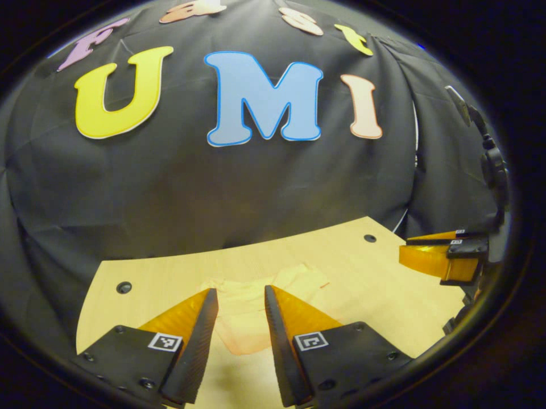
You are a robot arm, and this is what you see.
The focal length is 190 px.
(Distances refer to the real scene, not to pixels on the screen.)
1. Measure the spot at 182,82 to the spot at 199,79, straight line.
About 4.8 cm.
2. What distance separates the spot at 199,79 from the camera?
About 34.9 cm.
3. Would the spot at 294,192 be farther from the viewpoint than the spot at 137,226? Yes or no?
Yes.
